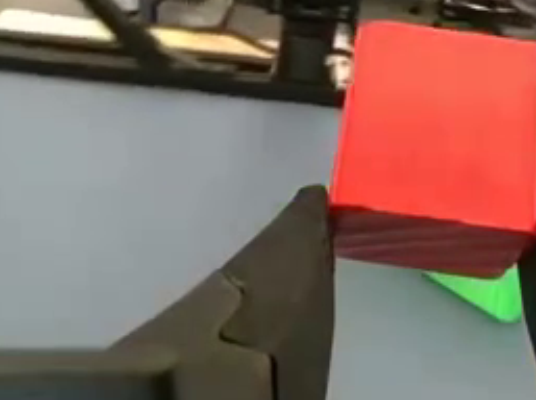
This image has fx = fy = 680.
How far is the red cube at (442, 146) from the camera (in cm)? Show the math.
Physical size ≈ 3.7 cm
Opposite edges: (426, 268), (459, 31)
Size in the image = √((459 - 426)² + (268 - 31)²) = 239 px
Depth = focal length · physical size / size in the image = 680 · 3.7 / 239 = 10.5 cm
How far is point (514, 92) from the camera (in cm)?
9.9
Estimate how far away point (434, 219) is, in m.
0.092
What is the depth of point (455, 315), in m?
0.372
